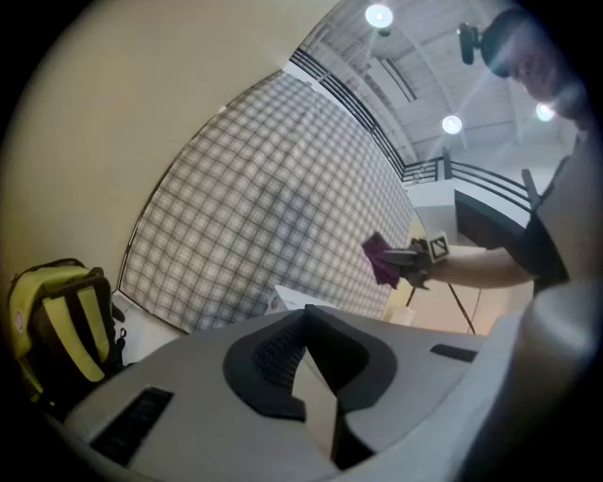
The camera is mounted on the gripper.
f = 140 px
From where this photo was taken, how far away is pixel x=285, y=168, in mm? ~702 mm
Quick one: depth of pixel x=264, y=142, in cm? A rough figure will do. ~65 cm
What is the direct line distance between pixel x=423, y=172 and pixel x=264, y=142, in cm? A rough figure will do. ~368 cm
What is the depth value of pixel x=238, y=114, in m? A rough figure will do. ~0.58 m
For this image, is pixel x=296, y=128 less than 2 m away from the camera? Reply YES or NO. YES
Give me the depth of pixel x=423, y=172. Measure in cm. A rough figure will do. ~250 cm
